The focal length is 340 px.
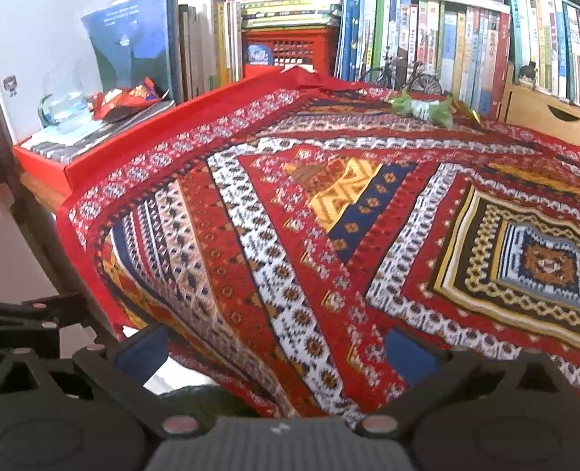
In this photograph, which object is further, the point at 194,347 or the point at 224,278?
the point at 194,347

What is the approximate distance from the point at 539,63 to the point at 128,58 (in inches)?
32.12

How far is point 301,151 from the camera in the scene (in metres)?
0.44

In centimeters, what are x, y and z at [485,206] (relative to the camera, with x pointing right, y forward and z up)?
(22.4, 34.6, 3.5)

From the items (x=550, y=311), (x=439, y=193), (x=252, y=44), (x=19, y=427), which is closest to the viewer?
(x=19, y=427)

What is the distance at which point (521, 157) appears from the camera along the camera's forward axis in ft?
1.49

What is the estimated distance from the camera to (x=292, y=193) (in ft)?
1.20

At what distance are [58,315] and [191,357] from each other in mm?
247

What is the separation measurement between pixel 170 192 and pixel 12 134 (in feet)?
1.44

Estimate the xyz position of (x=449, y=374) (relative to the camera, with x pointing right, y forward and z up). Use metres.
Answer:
(0.039, 0.072, -0.034)

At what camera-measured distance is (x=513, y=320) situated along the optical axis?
8.94 inches

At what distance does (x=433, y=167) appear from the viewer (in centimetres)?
41.2

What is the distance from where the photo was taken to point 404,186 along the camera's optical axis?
0.37 meters

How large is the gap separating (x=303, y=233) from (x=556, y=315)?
24.7cm

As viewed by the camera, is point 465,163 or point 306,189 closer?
point 306,189

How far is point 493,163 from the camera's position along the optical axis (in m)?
0.43

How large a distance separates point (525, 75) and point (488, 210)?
39.3cm

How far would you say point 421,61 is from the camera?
614 mm

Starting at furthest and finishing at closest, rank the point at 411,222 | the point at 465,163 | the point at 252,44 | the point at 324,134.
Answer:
the point at 252,44 → the point at 324,134 → the point at 465,163 → the point at 411,222

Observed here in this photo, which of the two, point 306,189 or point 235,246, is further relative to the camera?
point 306,189

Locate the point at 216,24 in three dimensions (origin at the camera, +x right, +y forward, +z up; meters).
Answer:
(-0.156, 0.631, 0.460)

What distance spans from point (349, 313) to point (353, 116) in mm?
403

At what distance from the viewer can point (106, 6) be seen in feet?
1.74
